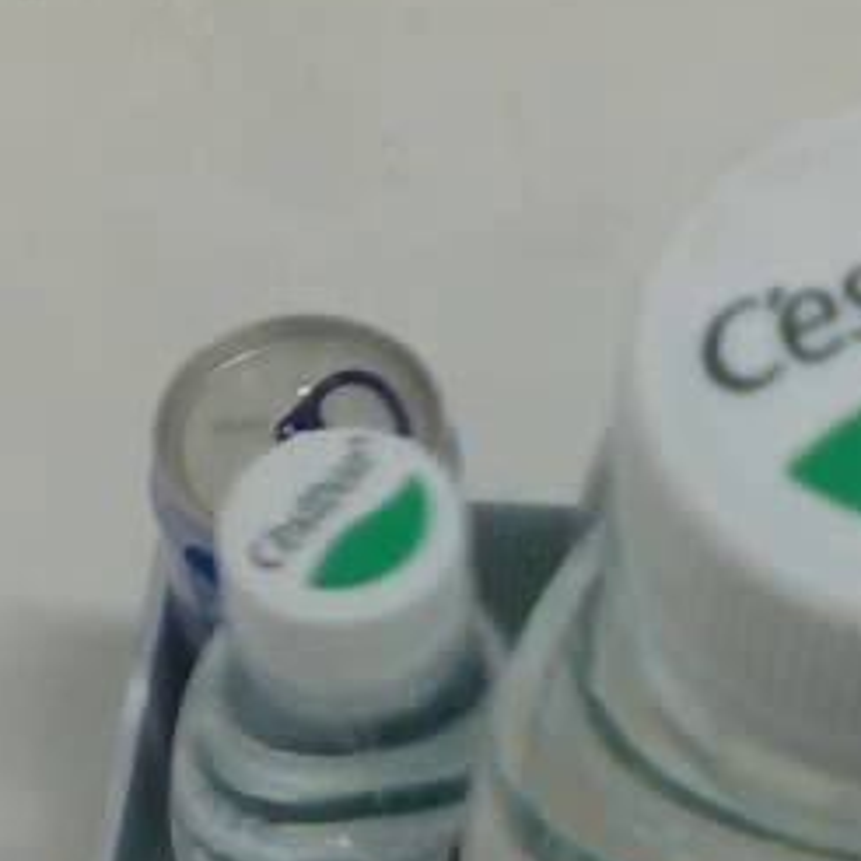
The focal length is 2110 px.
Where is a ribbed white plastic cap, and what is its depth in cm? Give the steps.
Pixel: (348, 593)
Endpoints: (331, 433), (360, 708)
Size in pixels = √((360 - 331)² + (708 - 433)²) = 277 px
Real size ≈ 3.8 cm
Distance from the camera = focal length × real size / size in pixels = 2110 × 3.8 / 277 = 28.9 cm
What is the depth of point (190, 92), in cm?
60.2
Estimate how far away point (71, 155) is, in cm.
58.8
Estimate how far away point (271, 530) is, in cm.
27.3
